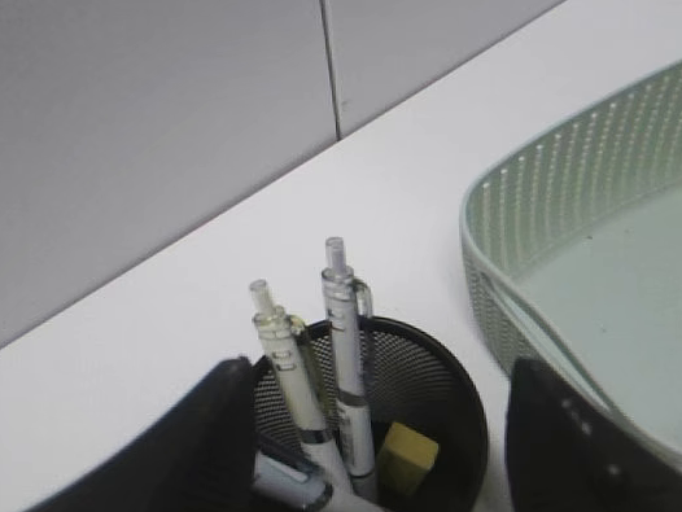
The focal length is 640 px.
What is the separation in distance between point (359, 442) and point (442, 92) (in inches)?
11.02

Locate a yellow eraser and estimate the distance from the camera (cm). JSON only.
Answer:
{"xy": [407, 453], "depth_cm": 22.5}

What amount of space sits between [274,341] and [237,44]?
0.181m

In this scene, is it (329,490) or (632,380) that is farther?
(632,380)

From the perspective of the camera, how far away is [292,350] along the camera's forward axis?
0.211 m

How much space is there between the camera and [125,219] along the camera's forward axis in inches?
13.55

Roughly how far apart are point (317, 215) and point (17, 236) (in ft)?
0.506

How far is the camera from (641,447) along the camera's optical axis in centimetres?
8.7

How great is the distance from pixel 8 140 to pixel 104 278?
10.2cm

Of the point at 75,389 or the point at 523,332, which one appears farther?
the point at 75,389

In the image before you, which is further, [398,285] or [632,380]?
[398,285]

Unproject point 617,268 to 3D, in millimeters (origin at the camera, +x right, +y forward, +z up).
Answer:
(145, 331, -7)

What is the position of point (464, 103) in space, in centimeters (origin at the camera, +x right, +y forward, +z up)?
(8.3, 42.3, 10.3)

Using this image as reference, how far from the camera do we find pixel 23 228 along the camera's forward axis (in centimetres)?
30.9

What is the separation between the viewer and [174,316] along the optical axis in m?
0.344

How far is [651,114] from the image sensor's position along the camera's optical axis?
309mm

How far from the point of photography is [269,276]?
13.88 inches

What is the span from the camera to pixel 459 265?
1.132ft
